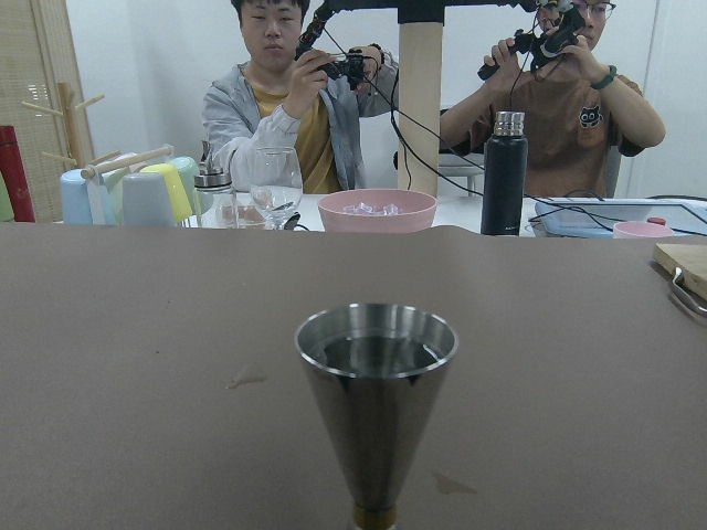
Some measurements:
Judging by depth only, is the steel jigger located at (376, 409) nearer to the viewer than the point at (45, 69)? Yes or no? yes
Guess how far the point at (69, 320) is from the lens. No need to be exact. Close to 43 cm.
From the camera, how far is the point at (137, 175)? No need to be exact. Somewhere near 74 cm.
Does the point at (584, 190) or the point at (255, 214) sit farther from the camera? the point at (584, 190)
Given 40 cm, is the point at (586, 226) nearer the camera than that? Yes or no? no
